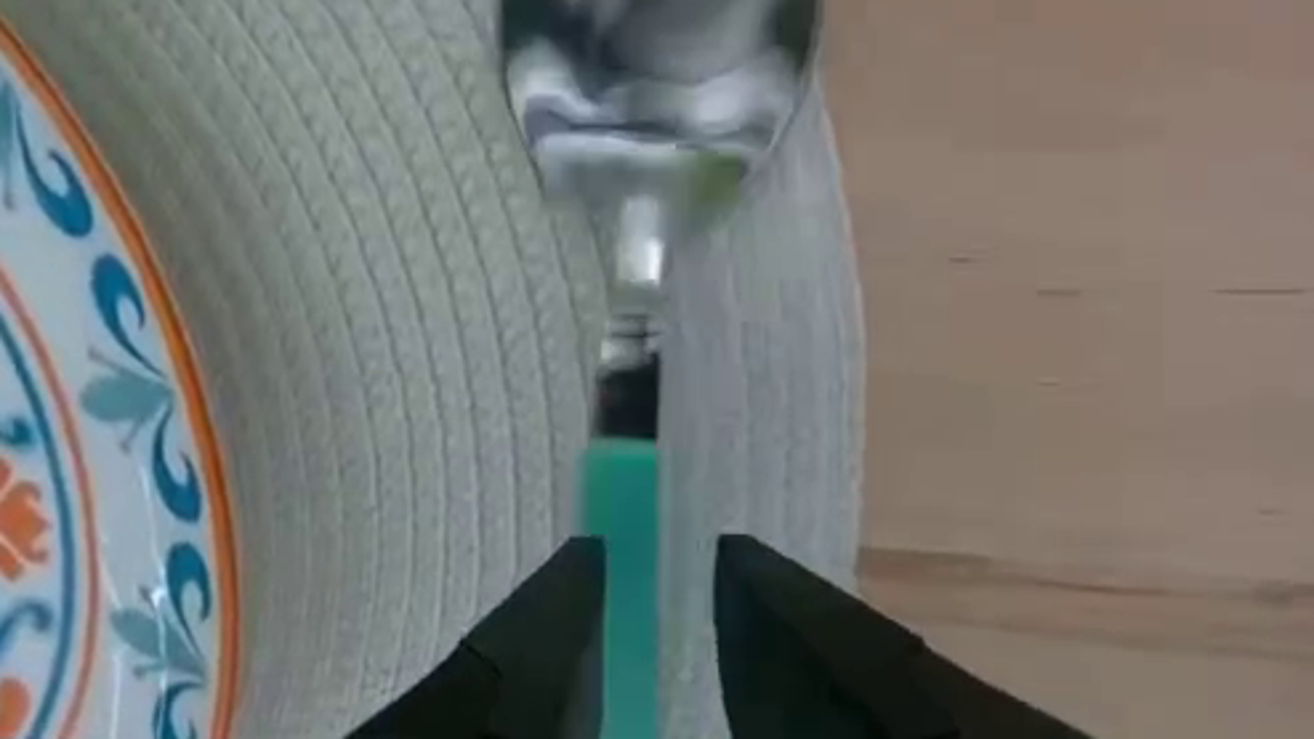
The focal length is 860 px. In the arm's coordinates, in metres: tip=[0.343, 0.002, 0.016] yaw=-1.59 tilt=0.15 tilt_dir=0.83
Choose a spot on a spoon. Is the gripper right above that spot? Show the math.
Spoon: pixel (637, 511)
Going straight down, the gripper lands at: (658, 536)
Error right in the picture ≈ -0.003 m
Error up in the picture ≈ 0.003 m
Picture right, in the arm's axes = (cos(yaw), sin(yaw)) = (cos(-1.59), sin(-1.59)) = (-0.019, -1.000)
Picture up, in the arm's axes = (-sin(yaw), cos(yaw)) = (1.000, -0.019)
Move = error right · picture right + error up · picture up = -0.003 · (-0.019, -1.000) + 0.003 · (1.000, -0.019) = (0.003, 0.003) m
Goal = tip + move = (0.343, 0.002) + (0.003, 0.003) = (0.346, 0.005) m
Length of the move = √(0.003² + 0.003²) = 0.004 m
Lined up (within 0.02 m)? 0.004 < 0.02, so yes
